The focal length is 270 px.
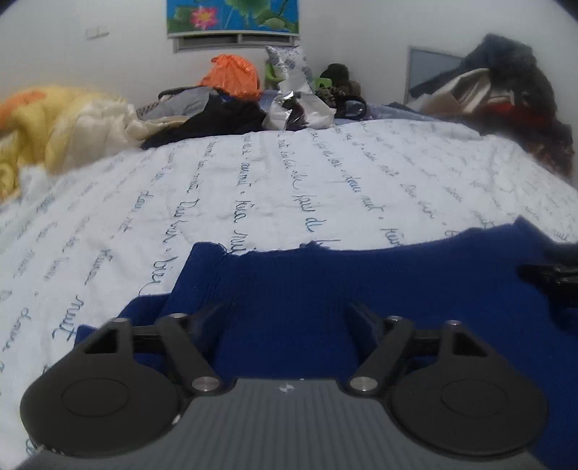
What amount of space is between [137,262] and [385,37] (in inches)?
108.11

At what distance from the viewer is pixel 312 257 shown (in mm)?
186

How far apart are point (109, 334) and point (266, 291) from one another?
0.099 m

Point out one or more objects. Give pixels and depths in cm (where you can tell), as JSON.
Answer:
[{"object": "dark blue knitted garment", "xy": [325, 285], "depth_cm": 16.6}, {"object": "yellow blanket", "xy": [54, 119]}, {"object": "orange bag", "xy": [231, 75], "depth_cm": 116.5}]

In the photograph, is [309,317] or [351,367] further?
[309,317]

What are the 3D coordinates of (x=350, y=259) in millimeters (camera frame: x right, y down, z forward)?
(47, 12, 189)

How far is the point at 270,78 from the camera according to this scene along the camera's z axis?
80.59 inches

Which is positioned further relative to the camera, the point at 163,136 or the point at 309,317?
the point at 163,136

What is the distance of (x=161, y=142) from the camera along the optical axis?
1.728 feet

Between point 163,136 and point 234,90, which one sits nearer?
point 163,136

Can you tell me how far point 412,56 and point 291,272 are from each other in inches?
98.96

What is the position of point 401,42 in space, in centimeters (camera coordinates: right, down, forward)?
(104.8, -179.3, 173.6)

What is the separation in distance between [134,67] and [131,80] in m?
0.104

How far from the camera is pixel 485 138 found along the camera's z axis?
563mm

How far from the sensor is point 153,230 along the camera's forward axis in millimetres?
243

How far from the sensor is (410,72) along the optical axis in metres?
1.831

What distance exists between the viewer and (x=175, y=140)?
53.9cm

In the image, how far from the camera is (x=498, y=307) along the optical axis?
143 millimetres
